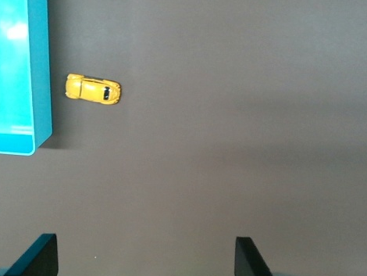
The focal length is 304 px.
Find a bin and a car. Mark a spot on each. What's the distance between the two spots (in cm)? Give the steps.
Bin: pixel (39, 66), depth: about 54.7 cm
Car: pixel (94, 90), depth: about 57.4 cm
Offset across the image: about 10.2 cm
Depth offset = 57.4 - 54.7 = 2.7 cm
Straight-line distance = sqrt(offset across the image^2 + depth offset^2) = sqrt(10.2^2 + 2.7^2) = 10.6 cm
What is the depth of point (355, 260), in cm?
67.7
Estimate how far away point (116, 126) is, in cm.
62.3
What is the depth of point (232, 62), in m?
0.582
